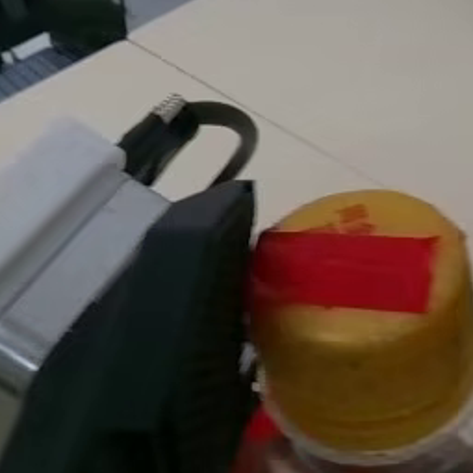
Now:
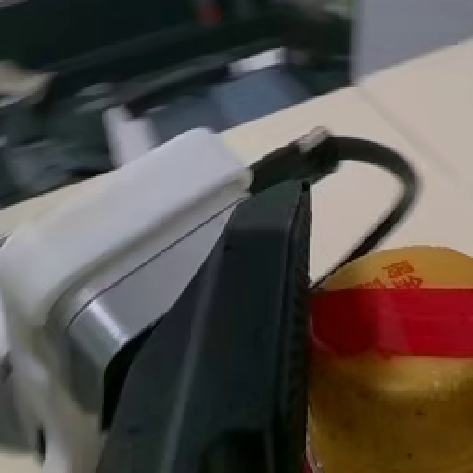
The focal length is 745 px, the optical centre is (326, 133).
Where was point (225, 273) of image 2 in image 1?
on the gripper
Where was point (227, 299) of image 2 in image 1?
on the gripper
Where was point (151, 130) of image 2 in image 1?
out of view
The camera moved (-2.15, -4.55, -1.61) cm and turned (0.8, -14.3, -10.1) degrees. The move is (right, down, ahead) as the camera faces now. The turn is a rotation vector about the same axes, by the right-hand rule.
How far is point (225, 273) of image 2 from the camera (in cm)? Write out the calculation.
In image 1: it moves with the camera, so can't triangulate
Depth ~ 7.2 cm
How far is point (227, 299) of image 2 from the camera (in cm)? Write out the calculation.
In image 1: it moves with the camera, so can't triangulate
Depth ~ 6.8 cm
